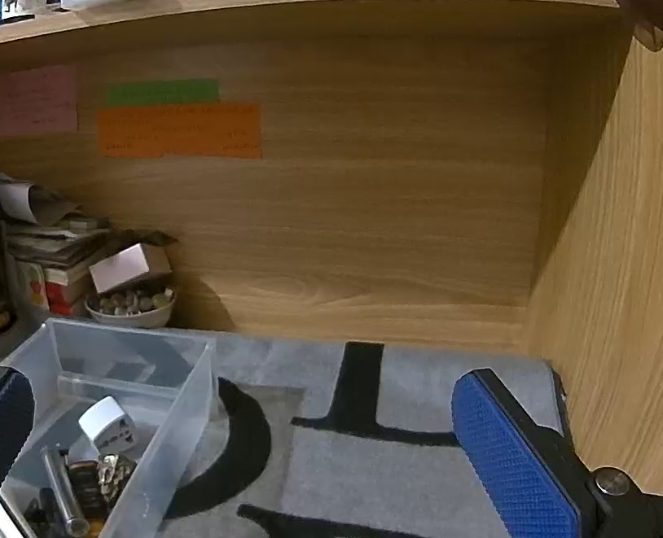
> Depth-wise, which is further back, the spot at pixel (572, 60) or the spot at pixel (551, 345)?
the spot at pixel (551, 345)
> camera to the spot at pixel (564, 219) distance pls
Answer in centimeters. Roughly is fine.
~45 cm
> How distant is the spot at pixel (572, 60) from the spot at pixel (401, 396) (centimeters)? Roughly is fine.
~35 cm
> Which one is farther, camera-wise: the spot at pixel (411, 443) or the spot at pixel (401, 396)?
the spot at pixel (401, 396)
